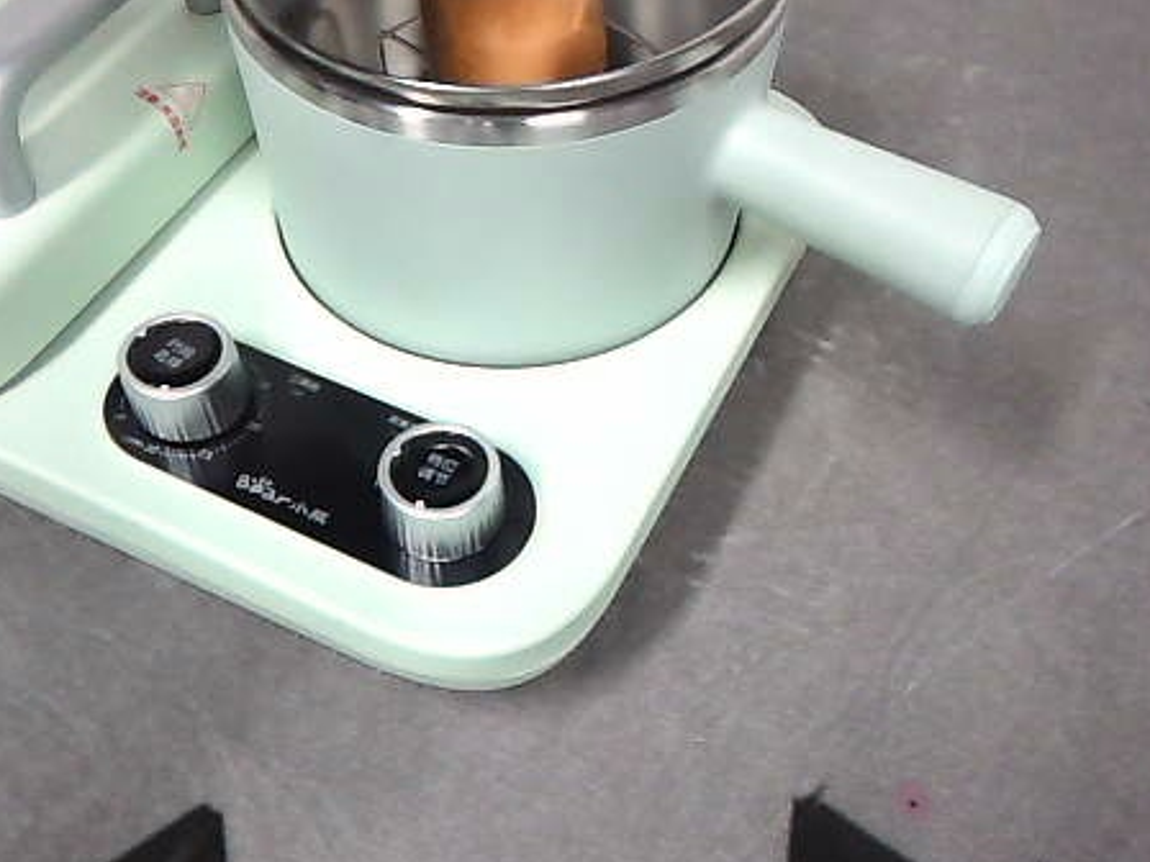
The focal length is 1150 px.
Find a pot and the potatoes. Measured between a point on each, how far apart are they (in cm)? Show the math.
Pot: at (504, 234), depth ≈ 30.5 cm
Potatoes: at (514, 6), depth ≈ 31.6 cm
Gap in the image plane ≈ 6.5 cm
Depth gap = 31.6 - 30.5 = 1.1 cm
Straight-line distance = √(gap in the image plane² + depth gap²) = √(6.5² + 1.1²) = 6.6 cm
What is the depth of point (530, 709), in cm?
35.0
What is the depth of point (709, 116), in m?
0.30
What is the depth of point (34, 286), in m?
0.34
